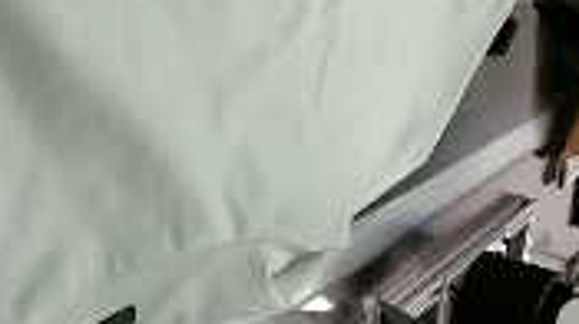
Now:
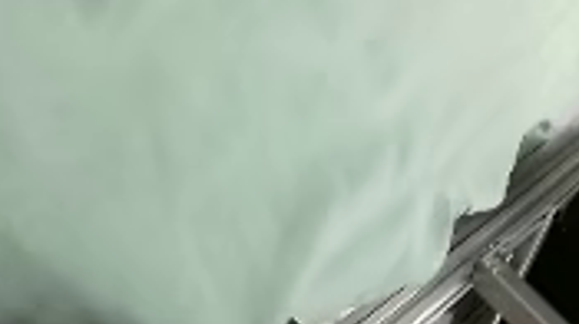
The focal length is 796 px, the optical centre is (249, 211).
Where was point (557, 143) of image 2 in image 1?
[444, 232]
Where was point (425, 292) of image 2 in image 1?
out of view
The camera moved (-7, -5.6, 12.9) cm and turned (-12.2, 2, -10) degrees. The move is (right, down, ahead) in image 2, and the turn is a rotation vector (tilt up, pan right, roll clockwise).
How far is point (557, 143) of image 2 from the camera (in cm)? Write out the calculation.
Match in image 1: (444, 232)
Lens distortion: small
Without the rotation = (444, 232) rotated by (12.2, -2, 10) degrees = (425, 94)
Shift in x = 425 − 557 = -132 px
Pixels from centre = 425 − 249 = 176 px
Depth = (focal length × move right − pixels from centre × move ahead) / shift = (796 × (-7) − 176 × 12.9) / (-132) = (-5572 − 2270.4) / (-132) = -7842.4 / (-132) = 59.4 cm
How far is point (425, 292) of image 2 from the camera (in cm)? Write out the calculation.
Match in image 1: out of view, so can't triangulate
Estimated depth ≈ 45.5 cm
